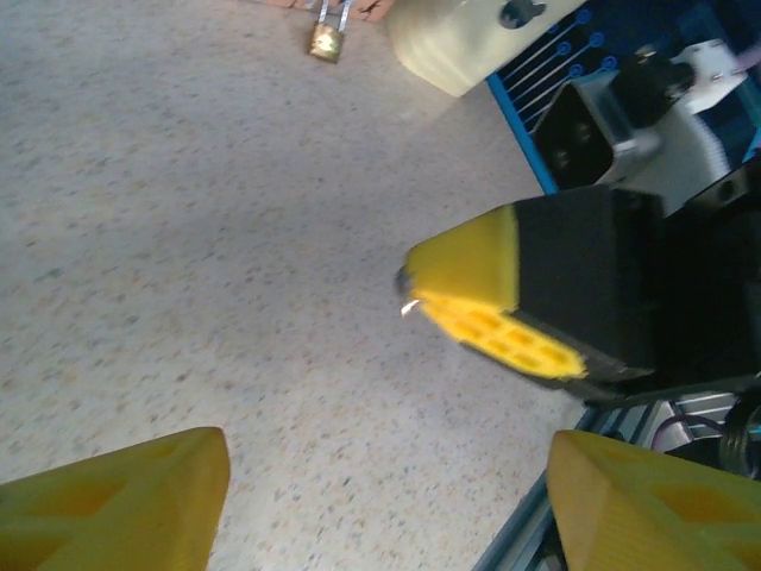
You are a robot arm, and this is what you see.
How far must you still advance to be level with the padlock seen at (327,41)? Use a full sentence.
The remaining forward travel before the fingers are even with the padlock seen at (327,41) is 376 millimeters.

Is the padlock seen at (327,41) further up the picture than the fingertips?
Yes.

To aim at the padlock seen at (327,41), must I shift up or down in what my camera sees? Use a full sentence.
In this camera frame, the fingers aim at the padlock seen at (327,41) once they move up.

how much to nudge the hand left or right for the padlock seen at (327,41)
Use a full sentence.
The left/right gap between the gripper fingers and the padlock seen at (327,41) measures 53 millimeters to the left.

